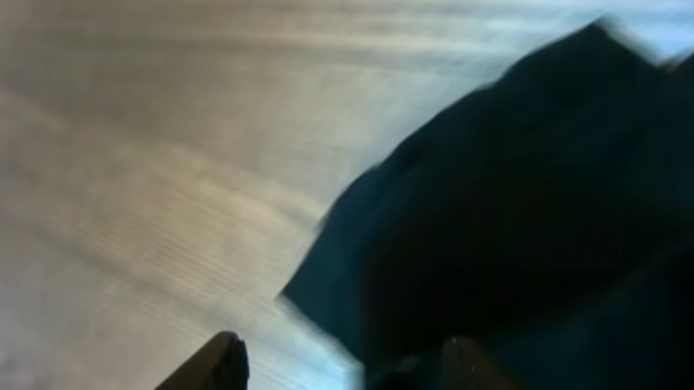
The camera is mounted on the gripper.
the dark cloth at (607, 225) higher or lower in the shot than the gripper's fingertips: higher
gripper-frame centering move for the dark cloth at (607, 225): right 0.10 m, down 0.03 m
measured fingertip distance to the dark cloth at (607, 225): 0.14 m
